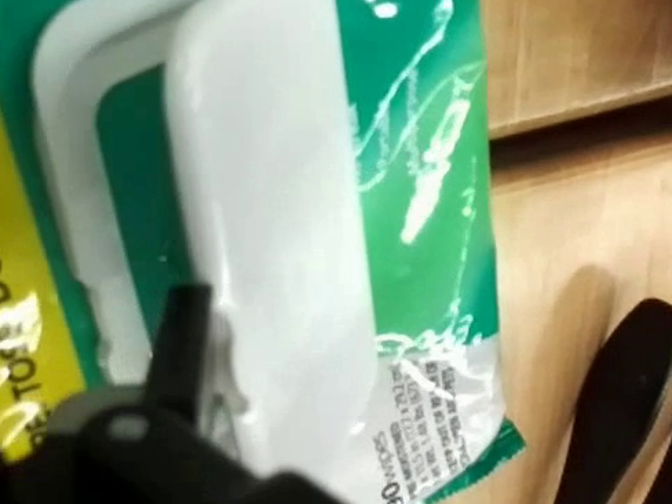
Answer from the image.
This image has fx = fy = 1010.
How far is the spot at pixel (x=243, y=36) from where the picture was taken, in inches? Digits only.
6.5
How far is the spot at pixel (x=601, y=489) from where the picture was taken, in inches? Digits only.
13.2
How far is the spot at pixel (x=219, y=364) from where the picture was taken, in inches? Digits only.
6.3
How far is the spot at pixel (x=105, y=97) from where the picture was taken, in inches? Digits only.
6.5
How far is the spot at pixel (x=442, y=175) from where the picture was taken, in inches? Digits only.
8.5
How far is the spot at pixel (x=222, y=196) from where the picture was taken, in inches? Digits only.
6.7
